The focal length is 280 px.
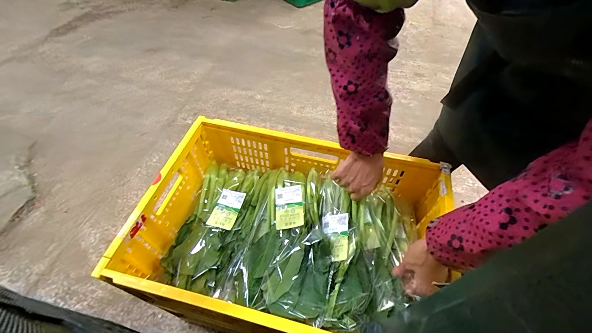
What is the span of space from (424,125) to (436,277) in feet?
3.696

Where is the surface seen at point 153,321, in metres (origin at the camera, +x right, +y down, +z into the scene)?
(-0.413, 0.449, 0.799)

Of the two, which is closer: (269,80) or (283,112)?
(283,112)

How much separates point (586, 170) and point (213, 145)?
69.1 centimetres

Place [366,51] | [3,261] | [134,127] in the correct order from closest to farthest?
[366,51] → [3,261] → [134,127]

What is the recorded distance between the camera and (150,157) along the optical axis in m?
1.182

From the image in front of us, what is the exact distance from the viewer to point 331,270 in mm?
505

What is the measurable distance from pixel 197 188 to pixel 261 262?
0.914ft

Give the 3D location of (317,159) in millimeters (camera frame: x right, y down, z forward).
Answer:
(54, -18, 683)

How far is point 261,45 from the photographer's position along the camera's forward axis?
6.043 ft

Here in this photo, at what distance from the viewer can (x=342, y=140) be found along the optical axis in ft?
1.719

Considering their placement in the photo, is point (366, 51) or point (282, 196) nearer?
point (366, 51)

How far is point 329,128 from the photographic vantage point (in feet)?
4.169

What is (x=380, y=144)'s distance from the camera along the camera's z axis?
0.492 m

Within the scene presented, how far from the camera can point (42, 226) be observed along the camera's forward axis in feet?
3.290

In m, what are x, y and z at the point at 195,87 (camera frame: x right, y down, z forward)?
(-0.553, -0.437, 1.522)

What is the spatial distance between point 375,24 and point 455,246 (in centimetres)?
31.2

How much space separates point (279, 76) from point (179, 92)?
554 millimetres

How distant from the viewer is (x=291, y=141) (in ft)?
2.139

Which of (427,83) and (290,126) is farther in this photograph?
(427,83)

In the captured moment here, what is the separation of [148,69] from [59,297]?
122.7cm

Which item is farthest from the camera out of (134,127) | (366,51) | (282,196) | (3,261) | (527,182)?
(134,127)

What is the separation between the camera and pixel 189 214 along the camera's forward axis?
2.245 feet
